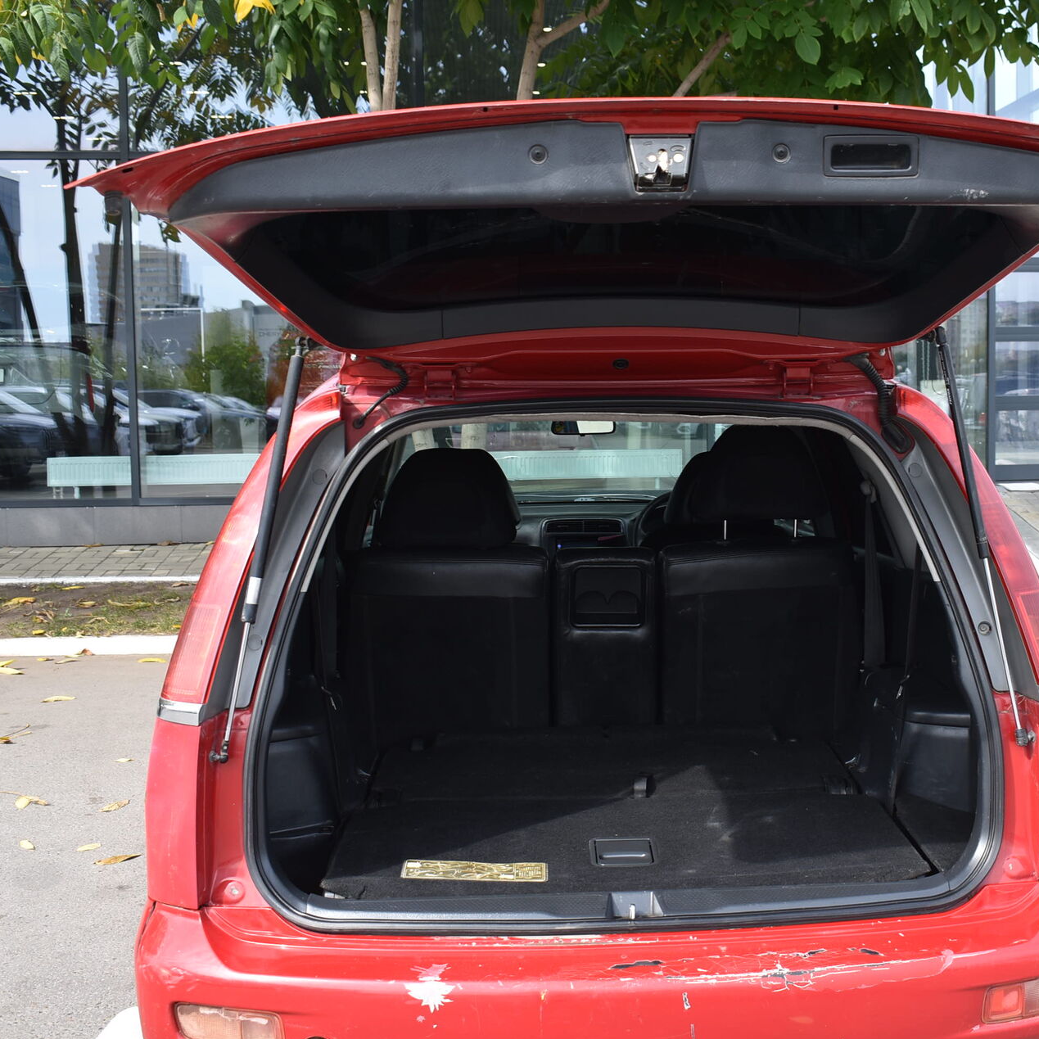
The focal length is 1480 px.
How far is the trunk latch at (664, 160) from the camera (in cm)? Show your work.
Endpoints: (632, 162), (690, 162)
Physical size ~ 7.1 cm
Size in the image = 690 - 632 = 58 px
Depth = focal length * physical size / size in the image = 1480 * 7.1 / 58 = 181.2 cm
